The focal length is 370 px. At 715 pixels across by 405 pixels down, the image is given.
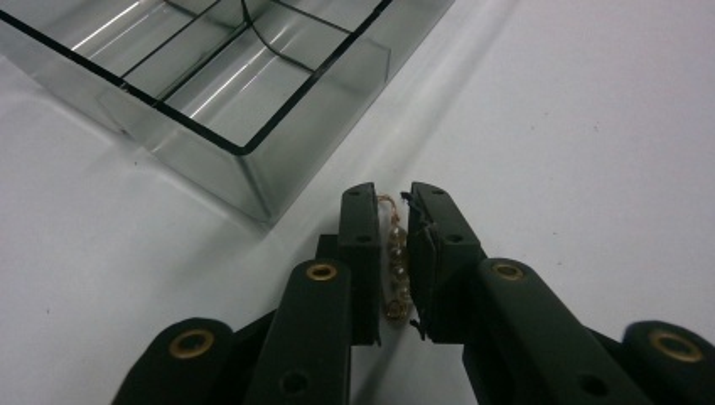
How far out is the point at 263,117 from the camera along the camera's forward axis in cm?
13.0

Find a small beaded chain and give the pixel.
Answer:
[392,257]

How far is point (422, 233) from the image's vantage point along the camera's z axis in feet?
0.270

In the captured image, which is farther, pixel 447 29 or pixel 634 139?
pixel 447 29

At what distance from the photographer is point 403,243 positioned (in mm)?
99

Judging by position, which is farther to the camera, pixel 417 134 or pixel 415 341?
pixel 417 134

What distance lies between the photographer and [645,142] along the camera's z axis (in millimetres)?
131

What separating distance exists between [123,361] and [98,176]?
0.201 feet

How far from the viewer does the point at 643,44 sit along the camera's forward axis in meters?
0.154

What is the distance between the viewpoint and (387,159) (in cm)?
12.5

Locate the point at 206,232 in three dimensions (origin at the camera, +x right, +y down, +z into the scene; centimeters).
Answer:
(-4.7, 0.9, 11.2)

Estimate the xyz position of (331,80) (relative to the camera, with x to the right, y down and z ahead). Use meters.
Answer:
(-0.006, -0.029, 0.087)

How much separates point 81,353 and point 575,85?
187mm

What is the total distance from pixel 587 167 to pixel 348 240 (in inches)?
3.89

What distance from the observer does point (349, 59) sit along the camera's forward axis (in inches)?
3.56

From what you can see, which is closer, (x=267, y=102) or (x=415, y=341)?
(x=415, y=341)

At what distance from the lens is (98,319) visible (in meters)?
0.101

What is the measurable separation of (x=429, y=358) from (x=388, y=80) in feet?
0.317
